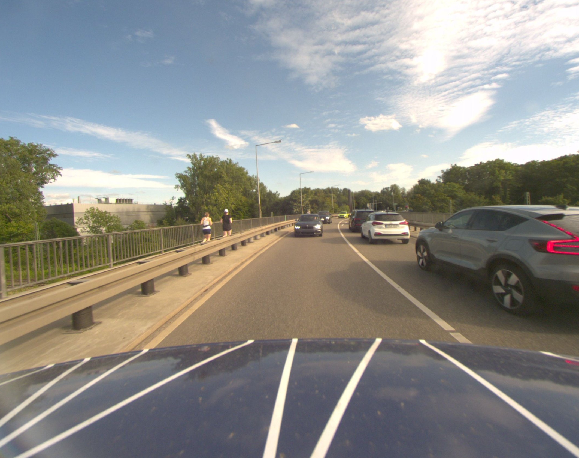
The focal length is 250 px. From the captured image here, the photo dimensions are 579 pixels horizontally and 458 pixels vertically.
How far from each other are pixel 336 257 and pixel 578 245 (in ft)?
21.2

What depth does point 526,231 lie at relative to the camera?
11.4 feet

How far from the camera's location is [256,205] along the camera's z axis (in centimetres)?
7568

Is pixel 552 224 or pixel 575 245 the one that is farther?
pixel 552 224

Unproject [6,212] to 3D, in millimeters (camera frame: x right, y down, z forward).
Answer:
(-70310, -4329, 63349)

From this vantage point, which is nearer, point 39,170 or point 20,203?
point 20,203

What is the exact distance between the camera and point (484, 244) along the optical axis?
4.05m

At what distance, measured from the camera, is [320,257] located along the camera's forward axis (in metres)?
9.00

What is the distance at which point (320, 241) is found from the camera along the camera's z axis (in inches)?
549

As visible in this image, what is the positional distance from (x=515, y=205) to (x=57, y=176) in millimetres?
140492

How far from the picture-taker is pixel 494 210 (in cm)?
6660

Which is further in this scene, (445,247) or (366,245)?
(366,245)

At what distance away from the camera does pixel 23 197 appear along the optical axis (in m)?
70.2

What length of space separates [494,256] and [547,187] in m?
94.2

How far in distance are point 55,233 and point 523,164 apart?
446ft

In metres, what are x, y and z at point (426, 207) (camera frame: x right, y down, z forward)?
(38.86, -6.24, 69.26)

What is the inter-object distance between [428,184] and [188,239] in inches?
3229

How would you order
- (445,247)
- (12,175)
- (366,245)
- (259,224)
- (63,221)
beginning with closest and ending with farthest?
(445,247), (366,245), (259,224), (63,221), (12,175)

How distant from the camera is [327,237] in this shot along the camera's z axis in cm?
1550

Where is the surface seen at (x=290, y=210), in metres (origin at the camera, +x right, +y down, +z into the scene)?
(0.38, -5.32, 70.61)

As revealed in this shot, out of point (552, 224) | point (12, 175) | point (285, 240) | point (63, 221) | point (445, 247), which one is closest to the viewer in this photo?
point (552, 224)

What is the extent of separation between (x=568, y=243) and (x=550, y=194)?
9363 cm

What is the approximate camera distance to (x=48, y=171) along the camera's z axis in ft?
256
